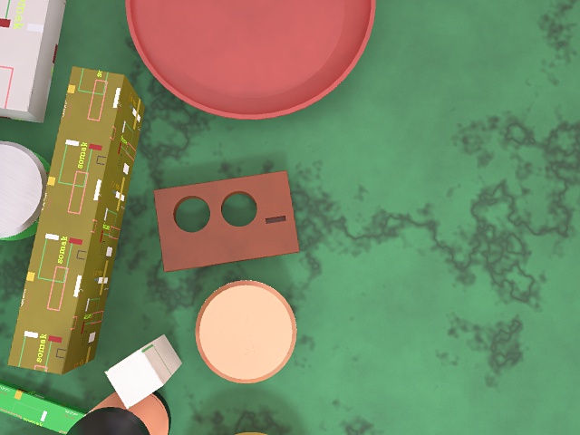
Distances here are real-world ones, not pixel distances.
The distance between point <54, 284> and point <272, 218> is 19.1 cm.
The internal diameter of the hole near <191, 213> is 3.3 cm.
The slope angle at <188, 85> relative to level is 24°.
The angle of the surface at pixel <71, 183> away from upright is 90°.
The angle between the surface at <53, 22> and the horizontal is 90°.
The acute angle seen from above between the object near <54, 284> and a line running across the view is 81°.
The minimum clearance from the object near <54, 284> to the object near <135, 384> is 3.5 cm.
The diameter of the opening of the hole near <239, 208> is 3.2 cm.
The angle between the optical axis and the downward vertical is 7°.
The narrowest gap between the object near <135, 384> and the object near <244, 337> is 2.2 cm.
